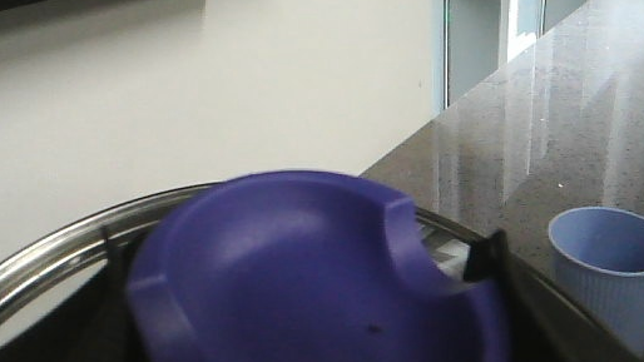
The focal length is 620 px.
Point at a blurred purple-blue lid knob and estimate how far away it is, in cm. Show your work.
Position in the image: (318, 310)
Opposite edges: (127, 299), (501, 299)
Size in the image = 501 - 127 = 374 px
Actual size ≈ 5.5 cm
Depth = focal length × actual size / size in the image = 620 × 5.5 / 374 = 9.1 cm
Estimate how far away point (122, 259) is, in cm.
9.6
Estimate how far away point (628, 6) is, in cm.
135.9
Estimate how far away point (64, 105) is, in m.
0.422
